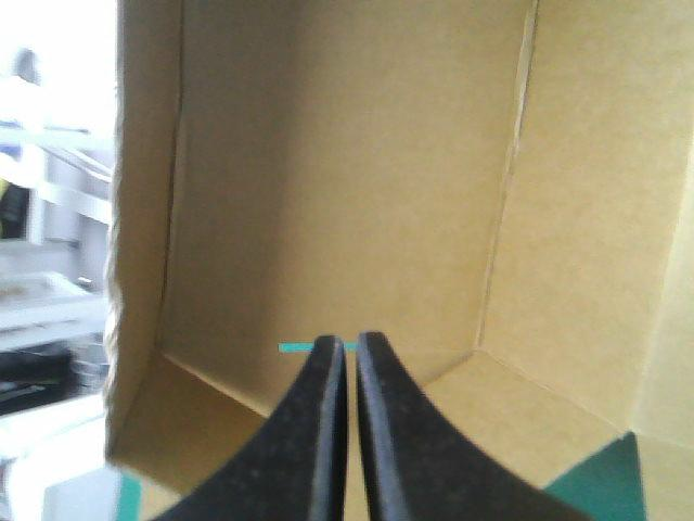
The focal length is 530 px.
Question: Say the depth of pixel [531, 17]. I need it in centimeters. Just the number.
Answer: 30

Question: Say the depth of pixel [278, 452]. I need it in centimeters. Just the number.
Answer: 7

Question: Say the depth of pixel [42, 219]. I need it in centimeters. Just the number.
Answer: 265

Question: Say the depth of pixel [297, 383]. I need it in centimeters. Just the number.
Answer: 9

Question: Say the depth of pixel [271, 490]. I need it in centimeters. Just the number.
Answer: 6

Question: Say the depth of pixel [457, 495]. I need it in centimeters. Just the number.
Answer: 6

